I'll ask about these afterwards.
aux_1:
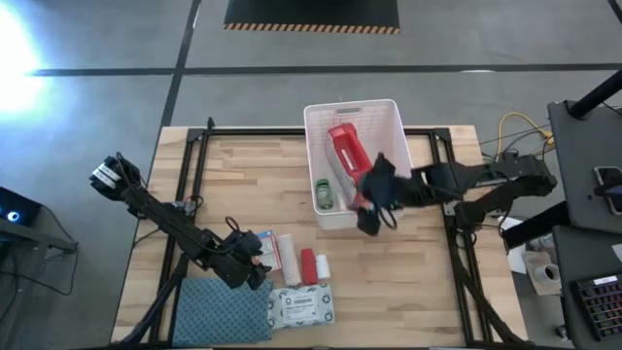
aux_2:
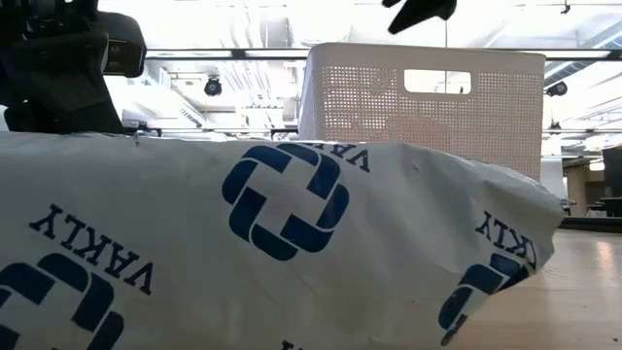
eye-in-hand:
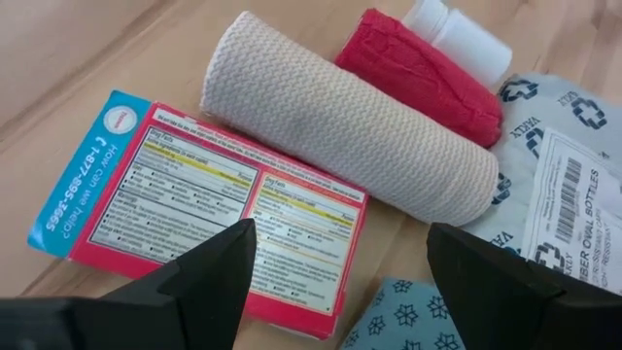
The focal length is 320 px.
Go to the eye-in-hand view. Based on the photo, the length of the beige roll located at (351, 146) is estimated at 15.9cm.
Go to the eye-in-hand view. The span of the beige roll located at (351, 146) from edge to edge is 4.8cm.
